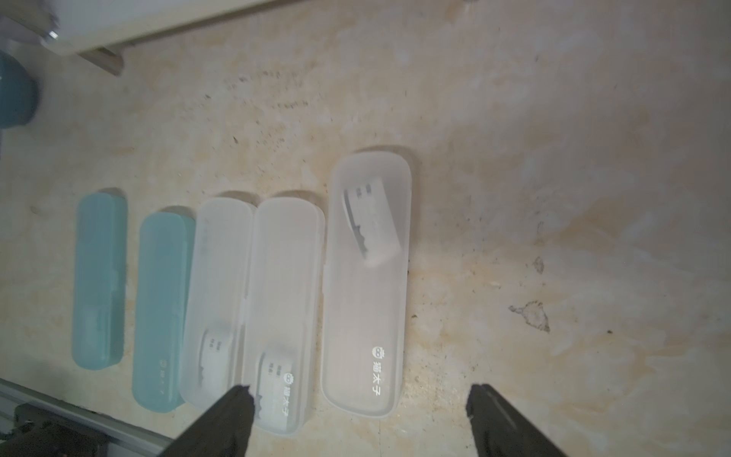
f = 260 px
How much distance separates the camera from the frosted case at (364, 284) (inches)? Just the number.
9.4
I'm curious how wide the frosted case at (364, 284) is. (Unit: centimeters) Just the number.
8.0
